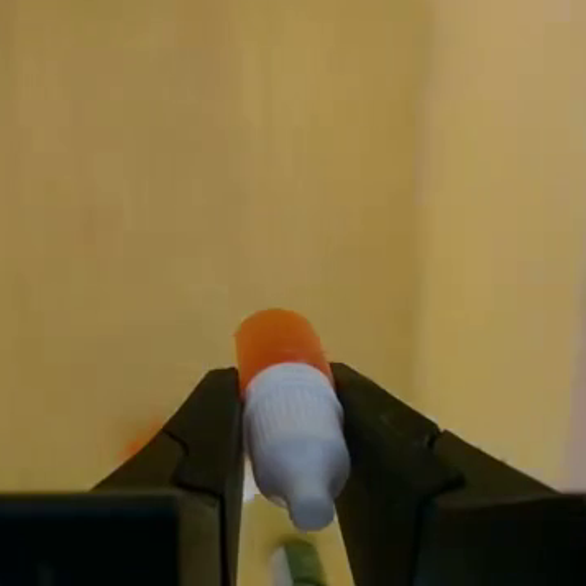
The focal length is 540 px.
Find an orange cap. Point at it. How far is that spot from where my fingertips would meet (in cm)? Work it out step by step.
Where the fingertips would meet: at (282, 383), depth ≈ 10.9 cm
Orange cap: at (278, 338), depth ≈ 10.0 cm
Forward = object depth − fingertip depth = 10.0 − 10.9 = -0.9 cm
Right of the fingertips ≈ -0.2 cm
Down from the fingertips ≈ -1.0 cm
Straight-line distance = √(forward² + right² + down²) = √((-0.9)² + (-0.2)² + (-1.0)²) = 1.4 cm
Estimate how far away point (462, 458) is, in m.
0.07
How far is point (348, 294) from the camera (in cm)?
17.8
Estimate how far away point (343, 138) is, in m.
0.17
